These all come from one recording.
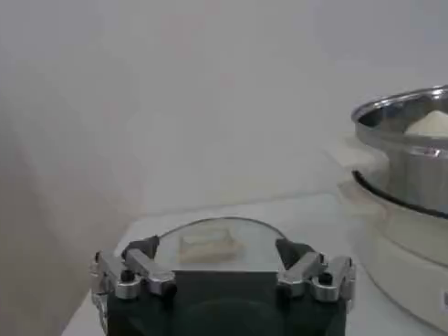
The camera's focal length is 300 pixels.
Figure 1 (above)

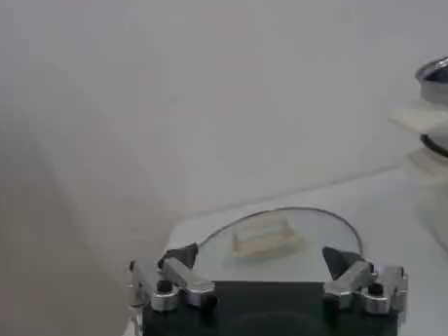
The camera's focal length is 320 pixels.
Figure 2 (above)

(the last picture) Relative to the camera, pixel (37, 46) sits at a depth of 63 cm.
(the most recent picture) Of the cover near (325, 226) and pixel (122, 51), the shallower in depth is the cover near (325, 226).
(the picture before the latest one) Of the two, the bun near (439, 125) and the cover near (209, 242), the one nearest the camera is the bun.
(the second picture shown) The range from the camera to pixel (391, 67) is 56 cm.
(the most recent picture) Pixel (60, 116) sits 67 cm from the camera.
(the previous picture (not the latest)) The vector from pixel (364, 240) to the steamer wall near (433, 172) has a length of 17 cm.
